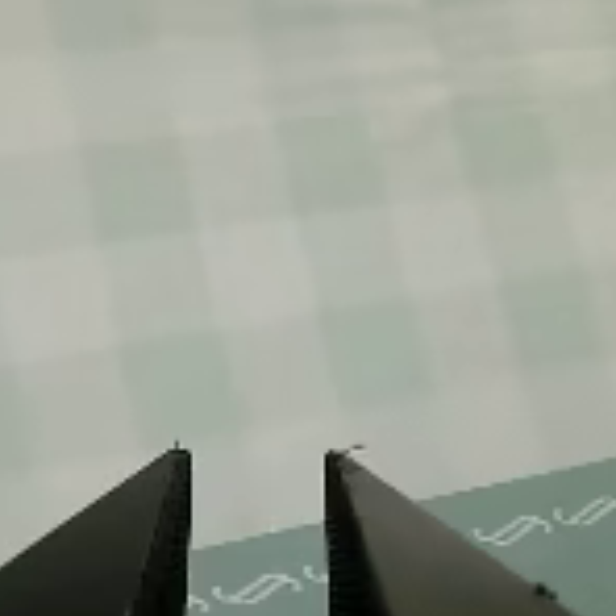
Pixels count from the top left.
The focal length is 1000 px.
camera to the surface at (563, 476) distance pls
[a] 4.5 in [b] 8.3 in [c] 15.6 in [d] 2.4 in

[c]

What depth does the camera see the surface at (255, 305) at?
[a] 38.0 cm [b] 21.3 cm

[a]

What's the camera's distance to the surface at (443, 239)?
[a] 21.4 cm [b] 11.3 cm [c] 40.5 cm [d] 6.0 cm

[c]

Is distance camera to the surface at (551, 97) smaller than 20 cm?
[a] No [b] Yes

[a]

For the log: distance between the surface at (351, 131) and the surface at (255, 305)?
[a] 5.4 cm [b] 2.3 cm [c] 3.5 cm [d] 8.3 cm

[d]

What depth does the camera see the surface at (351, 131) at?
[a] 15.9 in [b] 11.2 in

[a]

